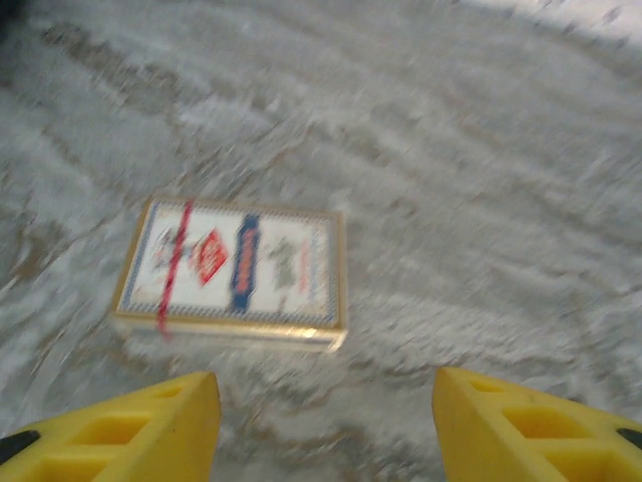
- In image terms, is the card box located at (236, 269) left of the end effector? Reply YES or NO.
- YES
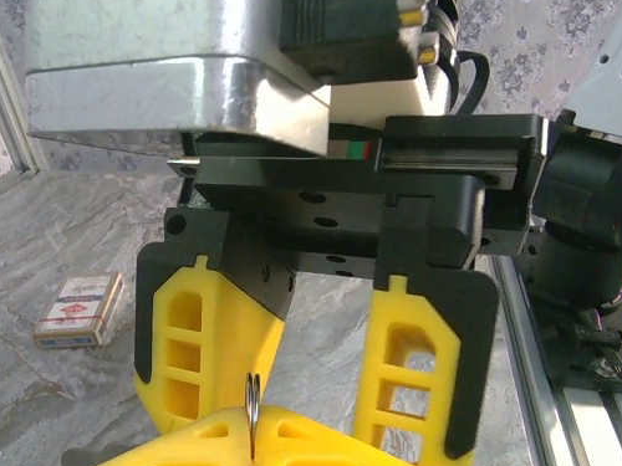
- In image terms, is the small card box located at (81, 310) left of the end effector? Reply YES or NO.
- YES
